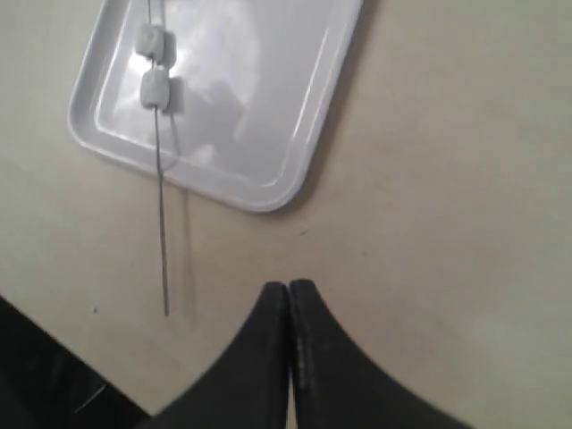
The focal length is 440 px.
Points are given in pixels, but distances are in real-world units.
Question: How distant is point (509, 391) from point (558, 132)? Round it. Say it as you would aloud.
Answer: thirteen centimetres

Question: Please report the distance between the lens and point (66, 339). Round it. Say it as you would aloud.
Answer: thirty-two centimetres

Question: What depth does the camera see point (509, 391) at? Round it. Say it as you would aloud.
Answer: twenty-two centimetres

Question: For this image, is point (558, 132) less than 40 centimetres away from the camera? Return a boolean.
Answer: true

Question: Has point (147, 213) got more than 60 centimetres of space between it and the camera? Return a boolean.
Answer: false

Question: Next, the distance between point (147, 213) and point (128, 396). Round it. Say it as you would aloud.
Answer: twelve centimetres

